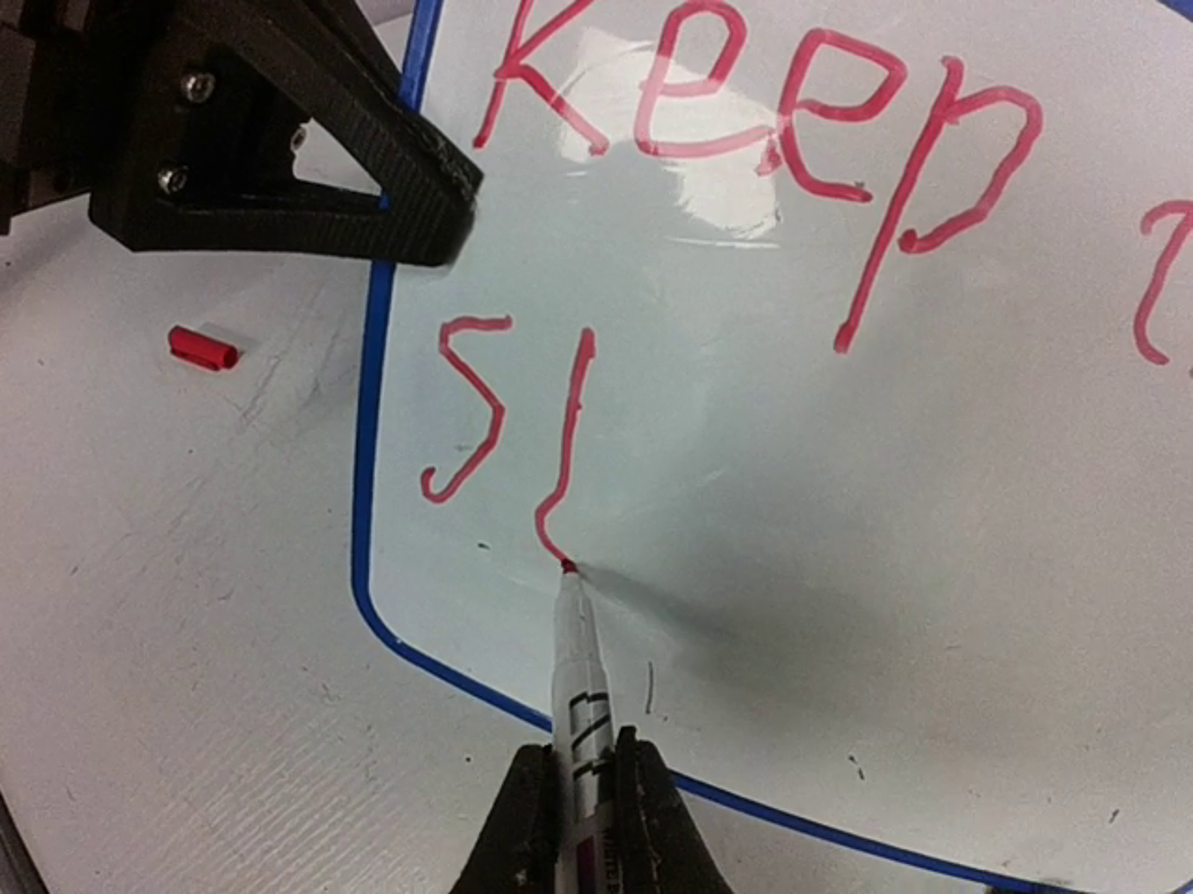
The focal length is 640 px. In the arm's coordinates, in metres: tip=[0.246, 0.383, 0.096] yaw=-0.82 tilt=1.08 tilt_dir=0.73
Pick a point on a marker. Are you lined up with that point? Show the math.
Marker: at (582, 717)
Spot straight below the gripper: (596, 773)
Offset right in the picture ~ -0.002 m
Offset up in the picture ~ 0.008 m
Picture right, in the arm's axes = (cos(yaw), sin(yaw)) = (cos(-0.82), sin(-0.82)) = (0.682, -0.731)
Picture up, in the arm's axes = (-sin(yaw), cos(yaw)) = (0.731, 0.682)
Move = offset right * picture right + offset up * picture up = -0.002 * (0.682, -0.731) + 0.008 * (0.731, 0.682) = (0.004, 0.007) m
Target = tip + move = (0.246, 0.383) + (0.004, 0.007) = (0.250, 0.390) m
Length of the move = sqrt(0.004**2 + 0.007**2) = 0.008 m
Lined up (within 0.02 m)? 0.008 < 0.02, so yes
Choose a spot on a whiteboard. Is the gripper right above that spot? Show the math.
Whiteboard: at (802, 339)
Spot straight below the gripper: (596, 773)
Offset right in the picture ~ 0.035 m
Offset up in the picture ~ 0.062 m
Picture right, in the arm's axes = (cos(yaw), sin(yaw)) = (cos(-0.82), sin(-0.82)) = (0.682, -0.731)
Picture up, in the arm's axes = (-sin(yaw), cos(yaw)) = (0.731, 0.682)
Move = offset right * picture right + offset up * picture up = 0.035 * (0.682, -0.731) + 0.062 * (0.731, 0.682) = (0.069, 0.017) m
Target = tip + move = (0.246, 0.383) + (0.069, 0.017) = (0.315, 0.400) m
Length of the move = sqrt(0.069**2 + 0.017**2) = 0.071 m
Lined up (within 0.02 m)? 0.071 >= 0.02, so no
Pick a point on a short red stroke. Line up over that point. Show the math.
Short red stroke: at (466, 325)
Spot straight below the gripper: (596, 773)
Offset right in the picture ~ -0.025 m
Offset up in the picture ~ 0.081 m
Picture right, in the arm's axes = (cos(yaw), sin(yaw)) = (cos(-0.82), sin(-0.82)) = (0.682, -0.731)
Picture up, in the arm's axes = (-sin(yaw), cos(yaw)) = (0.731, 0.682)
Move = offset right * picture right + offset up * picture up = -0.025 * (0.682, -0.731) + 0.081 * (0.731, 0.682) = (0.042, 0.074) m
Target = tip + move = (0.246, 0.383) + (0.042, 0.074) = (0.288, 0.457) m
Length of the move = sqrt(0.042**2 + 0.074**2) = 0.085 m
Lined up already (within 0.02 m)? 0.085 >= 0.02, so no
